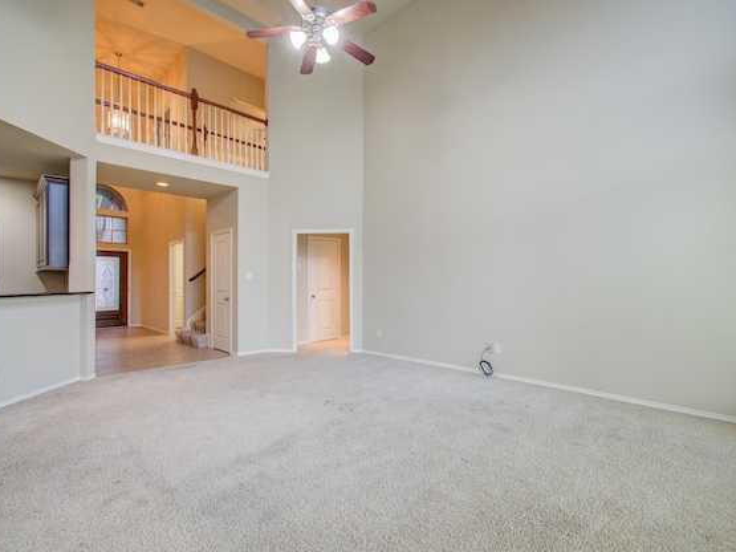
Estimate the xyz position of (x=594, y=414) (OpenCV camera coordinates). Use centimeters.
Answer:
(199, 122, 320)

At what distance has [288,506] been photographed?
1863 millimetres

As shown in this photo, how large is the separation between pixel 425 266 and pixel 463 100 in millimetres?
2227

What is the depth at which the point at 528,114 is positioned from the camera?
4157 mm

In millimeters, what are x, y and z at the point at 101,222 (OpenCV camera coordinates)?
(-6560, -1319, 8879)

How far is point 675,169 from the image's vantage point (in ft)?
10.8

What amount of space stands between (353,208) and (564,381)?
3.84 meters

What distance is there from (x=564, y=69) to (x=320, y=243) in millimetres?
4620

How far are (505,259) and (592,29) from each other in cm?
248

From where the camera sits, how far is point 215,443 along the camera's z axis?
8.47 ft

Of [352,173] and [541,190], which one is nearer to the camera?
[541,190]

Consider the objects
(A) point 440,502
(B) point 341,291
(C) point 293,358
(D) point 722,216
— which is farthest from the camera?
(B) point 341,291

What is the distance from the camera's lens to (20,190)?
17.8 feet

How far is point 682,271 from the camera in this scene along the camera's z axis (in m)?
3.28

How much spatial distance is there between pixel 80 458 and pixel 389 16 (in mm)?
6520

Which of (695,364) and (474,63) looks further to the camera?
(474,63)

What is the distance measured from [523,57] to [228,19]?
483cm

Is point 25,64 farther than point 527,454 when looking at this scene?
Yes

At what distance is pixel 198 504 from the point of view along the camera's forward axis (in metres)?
1.87

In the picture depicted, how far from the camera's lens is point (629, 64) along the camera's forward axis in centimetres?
353

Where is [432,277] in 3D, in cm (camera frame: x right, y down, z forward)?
(90, 3, 505)

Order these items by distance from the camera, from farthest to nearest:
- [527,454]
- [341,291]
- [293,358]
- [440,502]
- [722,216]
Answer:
1. [341,291]
2. [293,358]
3. [722,216]
4. [527,454]
5. [440,502]

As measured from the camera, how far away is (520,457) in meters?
2.41
